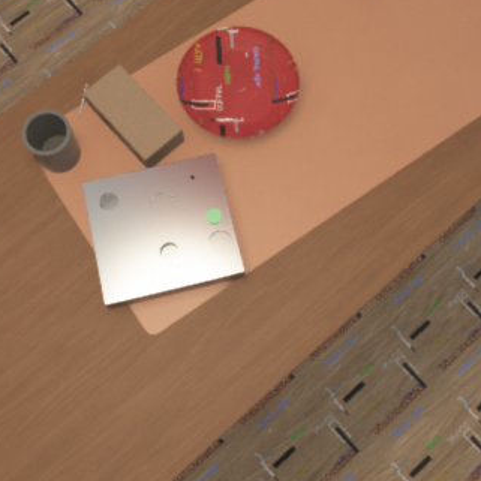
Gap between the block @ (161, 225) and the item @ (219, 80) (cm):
2.8
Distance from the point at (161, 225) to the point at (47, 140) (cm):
20.1
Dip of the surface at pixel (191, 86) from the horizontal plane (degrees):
28
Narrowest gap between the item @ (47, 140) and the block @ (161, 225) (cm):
3.6
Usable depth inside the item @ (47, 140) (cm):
6.7
